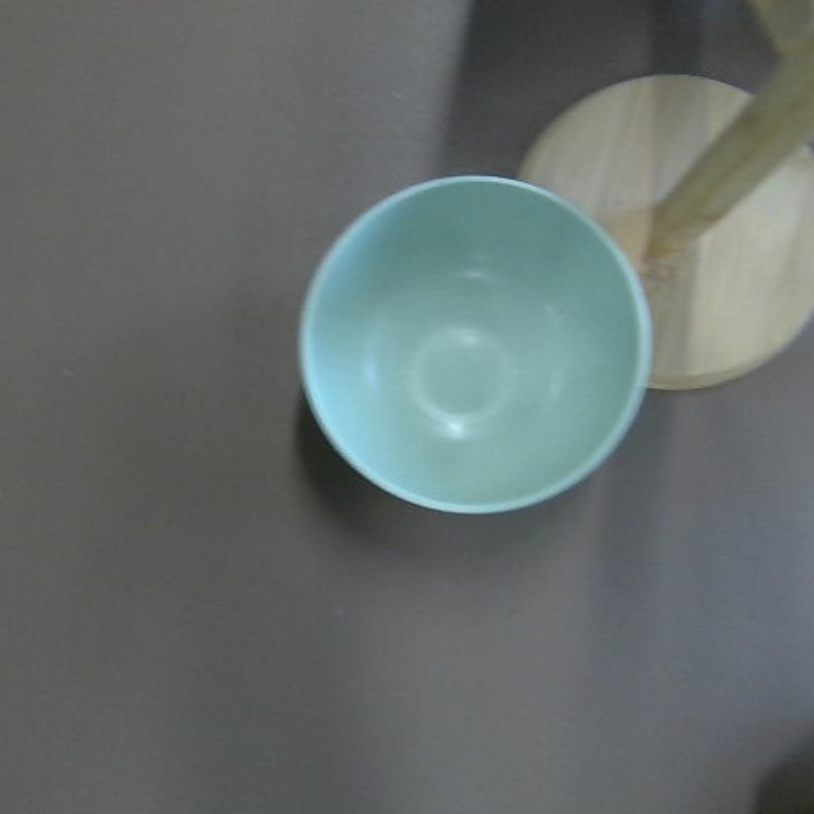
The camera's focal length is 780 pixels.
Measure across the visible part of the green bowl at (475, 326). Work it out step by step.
True size: about 13.0 cm
Opposite edges: (301, 345), (650, 345)
Size in pixels = 650 - 301 = 349 px
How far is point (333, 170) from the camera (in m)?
0.371
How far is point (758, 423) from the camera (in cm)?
36.4
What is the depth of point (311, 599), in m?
0.347
